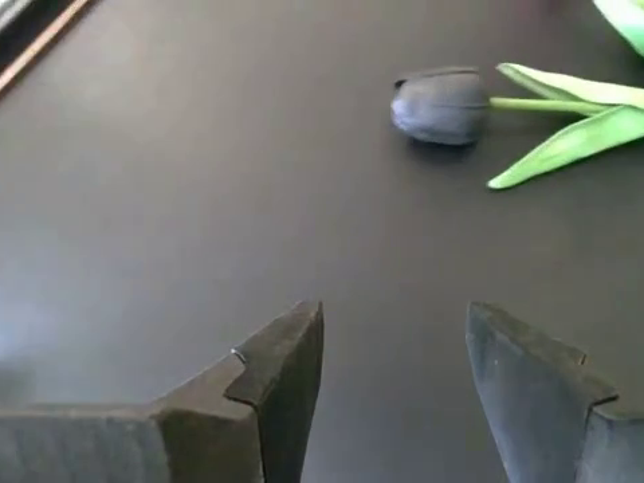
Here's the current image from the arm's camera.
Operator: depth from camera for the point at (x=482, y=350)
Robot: Around 92 mm
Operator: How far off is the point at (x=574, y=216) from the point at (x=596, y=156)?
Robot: Around 33 mm
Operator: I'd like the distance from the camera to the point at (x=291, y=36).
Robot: Around 258 mm
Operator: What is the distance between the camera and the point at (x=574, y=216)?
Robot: Around 184 mm
